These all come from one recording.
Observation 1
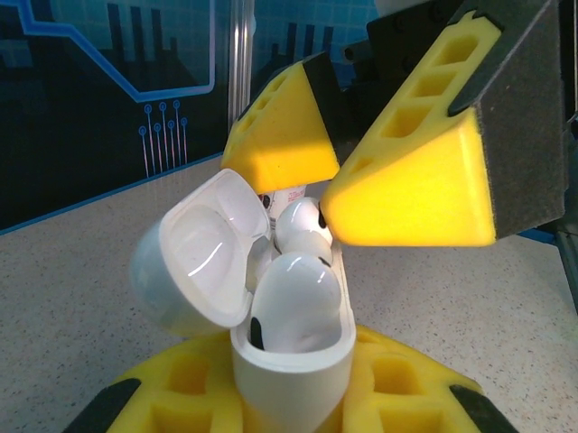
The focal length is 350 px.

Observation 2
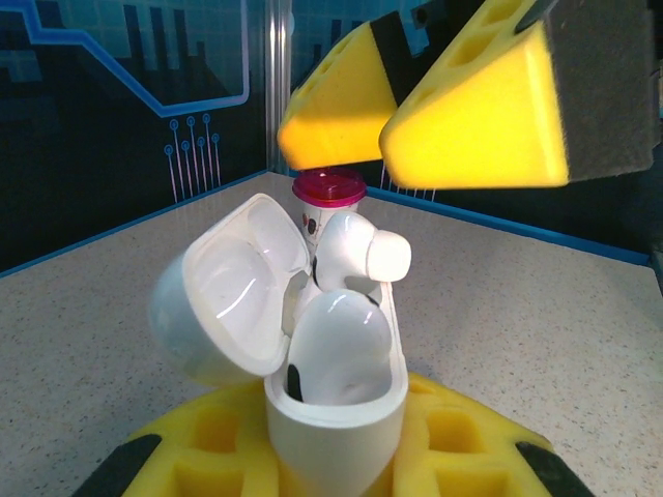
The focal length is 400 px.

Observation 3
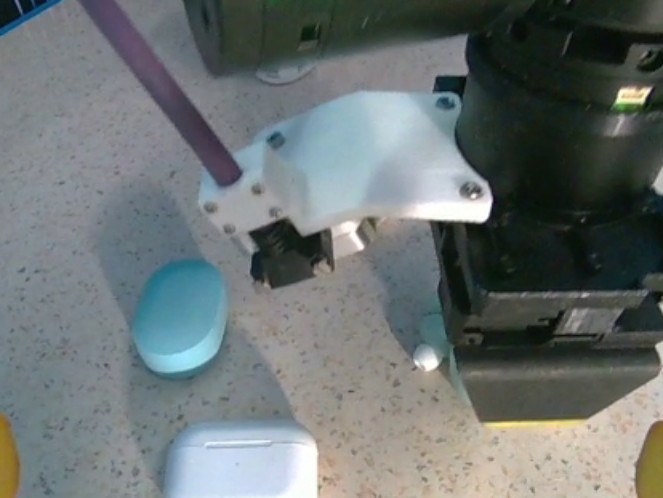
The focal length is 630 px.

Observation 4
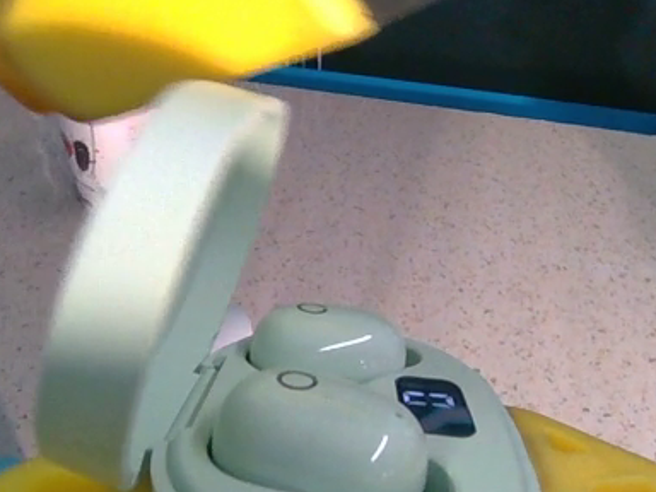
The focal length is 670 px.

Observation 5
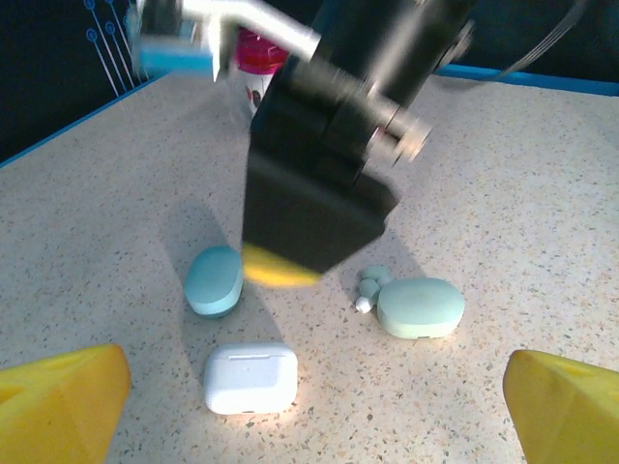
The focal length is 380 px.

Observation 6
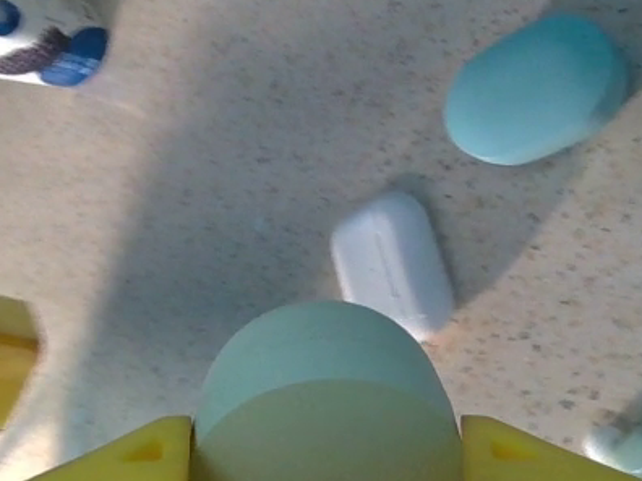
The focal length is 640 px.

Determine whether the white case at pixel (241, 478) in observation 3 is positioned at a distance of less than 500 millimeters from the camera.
Yep.

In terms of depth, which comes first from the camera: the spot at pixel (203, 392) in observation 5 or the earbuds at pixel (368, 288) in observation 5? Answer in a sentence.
The closer one is the spot at pixel (203, 392) in observation 5.

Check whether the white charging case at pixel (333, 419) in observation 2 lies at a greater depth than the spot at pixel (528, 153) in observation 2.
Nope.

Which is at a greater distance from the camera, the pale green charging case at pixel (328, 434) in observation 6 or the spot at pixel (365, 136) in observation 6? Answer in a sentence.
The farther one is the spot at pixel (365, 136) in observation 6.

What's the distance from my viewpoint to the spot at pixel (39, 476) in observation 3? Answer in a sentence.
The camera is 262 millimeters from the spot at pixel (39, 476) in observation 3.

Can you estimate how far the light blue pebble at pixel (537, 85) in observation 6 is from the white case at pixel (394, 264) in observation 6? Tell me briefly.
~82 millimeters

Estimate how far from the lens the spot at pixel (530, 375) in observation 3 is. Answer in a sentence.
It's about 180 millimeters away.

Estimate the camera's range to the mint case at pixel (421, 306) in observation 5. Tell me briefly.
Close to 256 millimeters.

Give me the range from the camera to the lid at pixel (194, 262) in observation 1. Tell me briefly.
59 millimeters or so.

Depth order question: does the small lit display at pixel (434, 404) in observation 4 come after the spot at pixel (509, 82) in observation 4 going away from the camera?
Nope.

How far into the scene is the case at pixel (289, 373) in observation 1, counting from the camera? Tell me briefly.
About 50 millimeters.

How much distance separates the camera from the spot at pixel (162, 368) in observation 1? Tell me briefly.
Looks like 68 millimeters.

